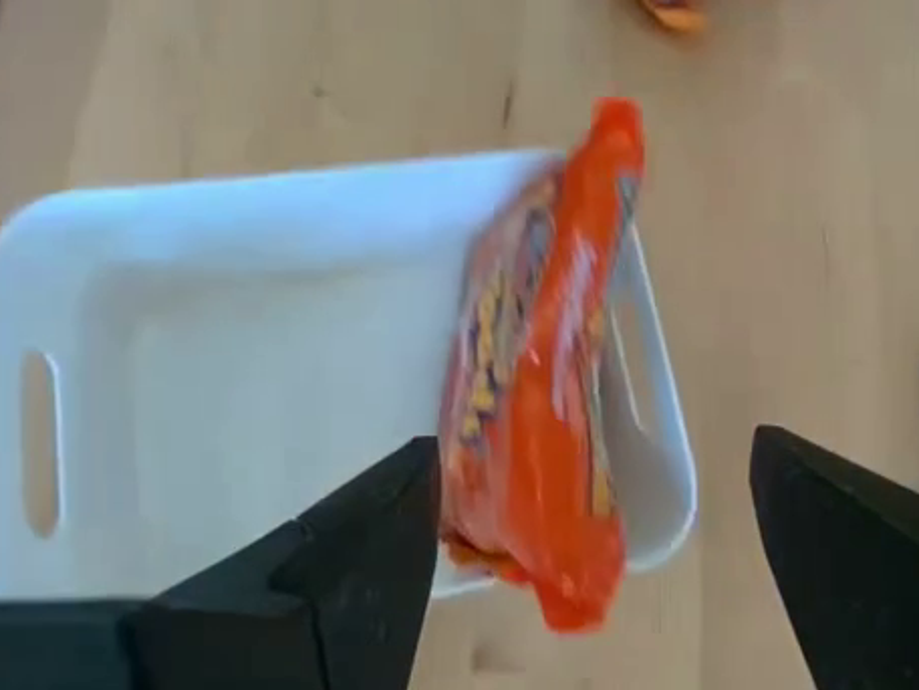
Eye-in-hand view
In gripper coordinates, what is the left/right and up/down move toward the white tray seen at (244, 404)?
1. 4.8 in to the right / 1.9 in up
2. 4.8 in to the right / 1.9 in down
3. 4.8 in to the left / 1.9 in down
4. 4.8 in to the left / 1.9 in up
3
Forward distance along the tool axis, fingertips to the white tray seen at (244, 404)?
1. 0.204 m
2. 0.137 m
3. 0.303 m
2
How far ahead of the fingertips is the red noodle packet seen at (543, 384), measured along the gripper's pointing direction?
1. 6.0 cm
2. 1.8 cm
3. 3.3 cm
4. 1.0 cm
1
